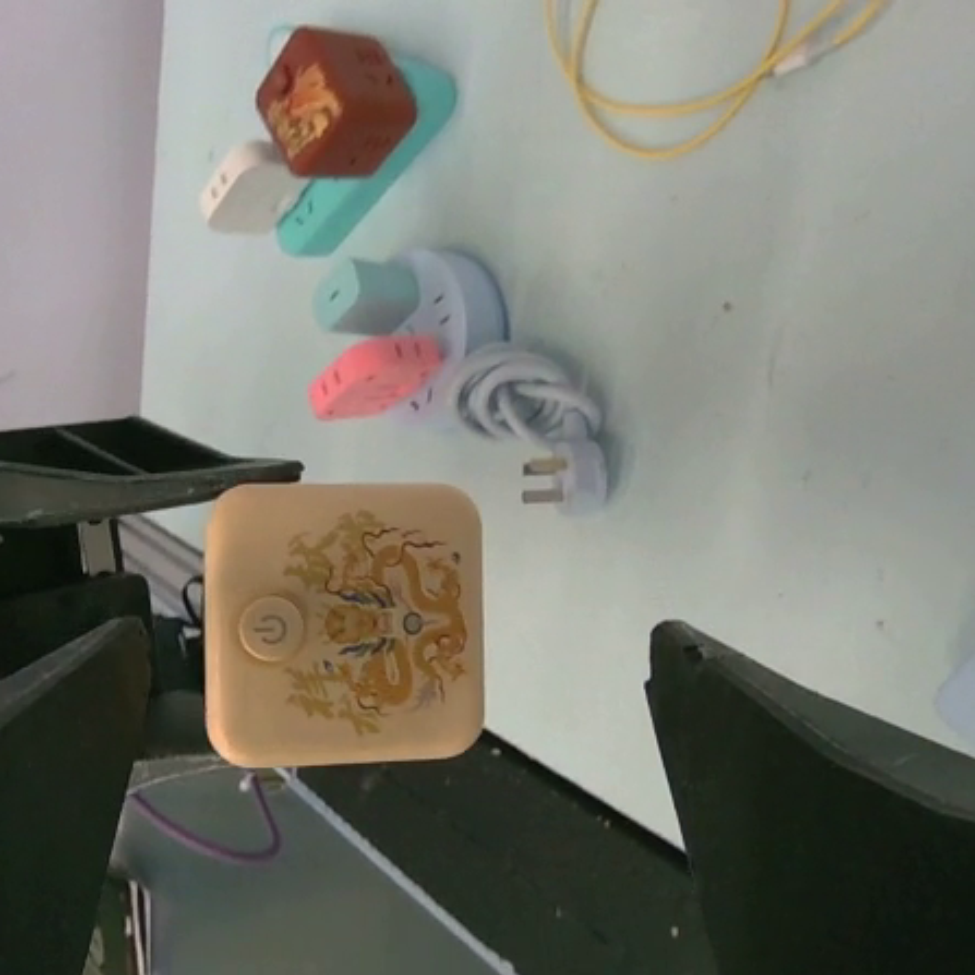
Prompt: With the camera turned upside down around its lens axis, which side of the small white block seen at 243,186 would the pale blue adapter be on, left or right?
A. left B. right
Response: A.

Prompt: Could the gripper sweep through the whole right half of the photo and hit the red-brown cube seen at 332,99?
A. no B. yes
Response: A.

Prompt: If you rotated this photo by 180 degrees, would the red-brown cube seen at 332,99 be the higher of the two, compared with the pale blue adapter?
A. no B. yes
Response: A.

Prompt: To crop this photo so the small white block seen at 243,186 stays in but the pale blue adapter is cut off, which side should I trim from, right or left?
A. right B. left
Response: A.

Prompt: If only the left half of the picture were kept, would the teal strip be cropped out?
A. yes B. no
Response: B.

